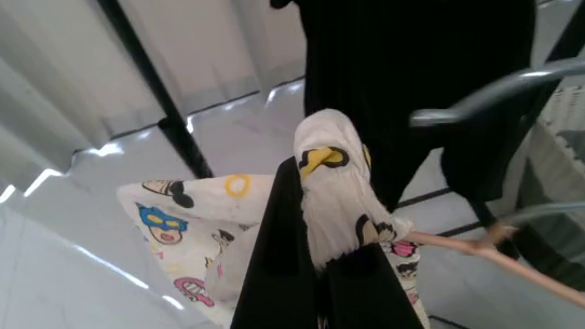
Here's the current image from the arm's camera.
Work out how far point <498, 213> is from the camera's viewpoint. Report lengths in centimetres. About 114.1 centimetres.
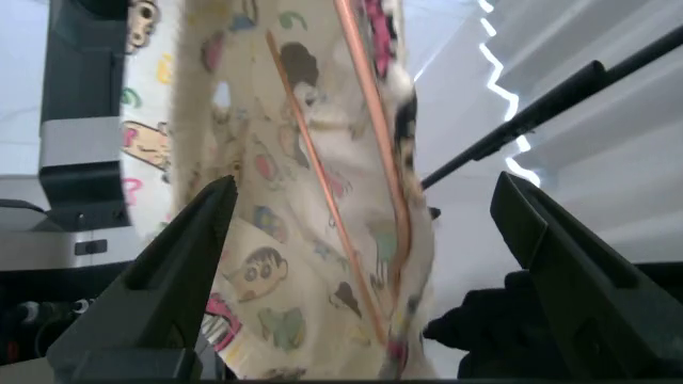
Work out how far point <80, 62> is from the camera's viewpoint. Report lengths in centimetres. About 36.3 centimetres.
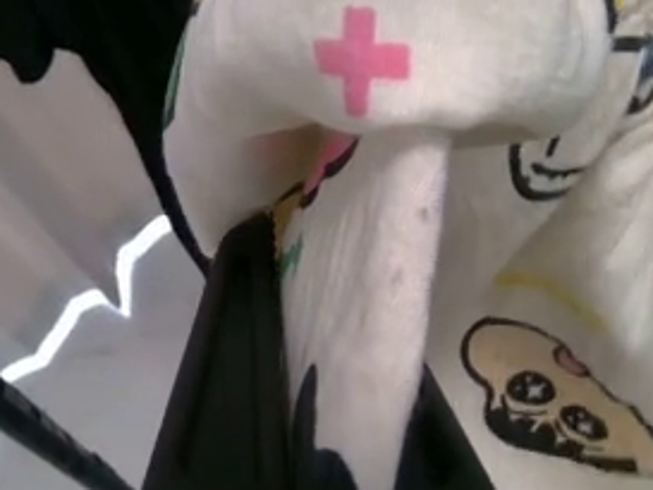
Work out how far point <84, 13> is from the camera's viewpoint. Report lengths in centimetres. About 58.8 centimetres.
